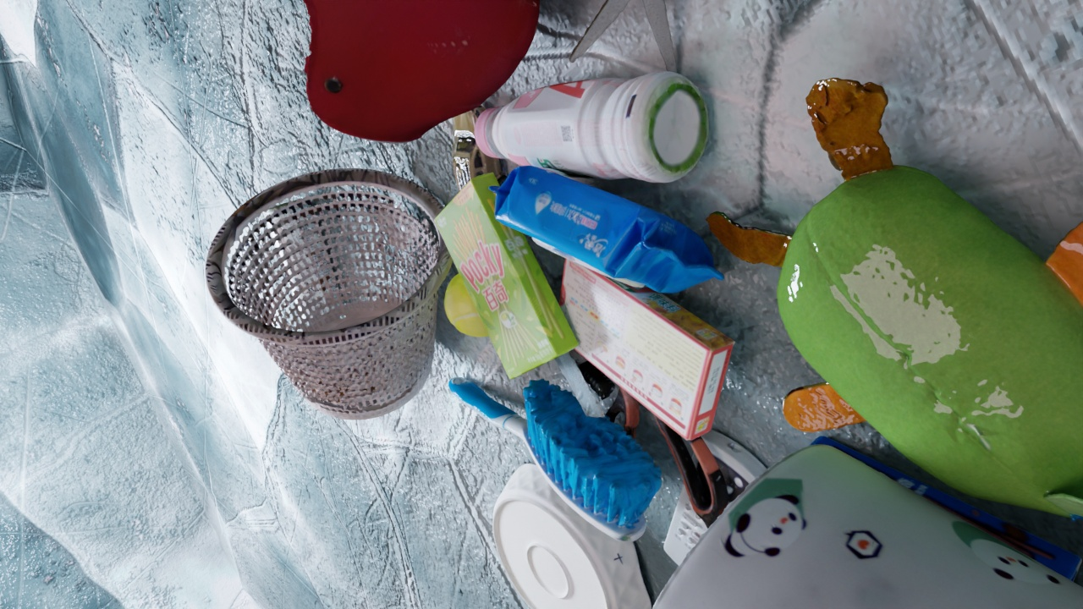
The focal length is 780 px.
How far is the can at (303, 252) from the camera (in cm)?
97.7
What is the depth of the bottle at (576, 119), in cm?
54.7
